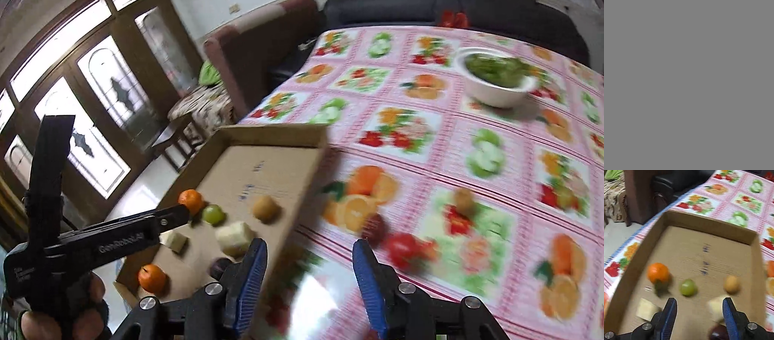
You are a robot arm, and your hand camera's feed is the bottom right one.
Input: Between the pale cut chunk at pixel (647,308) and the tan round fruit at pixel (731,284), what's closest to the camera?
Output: the pale cut chunk
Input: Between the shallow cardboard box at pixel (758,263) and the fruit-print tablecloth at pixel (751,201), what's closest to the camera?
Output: the shallow cardboard box
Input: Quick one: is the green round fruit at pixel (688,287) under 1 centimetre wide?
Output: no
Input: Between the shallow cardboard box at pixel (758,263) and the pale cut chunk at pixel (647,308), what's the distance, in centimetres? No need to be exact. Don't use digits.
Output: twenty centimetres
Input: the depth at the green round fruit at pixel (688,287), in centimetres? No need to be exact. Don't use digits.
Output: nineteen centimetres
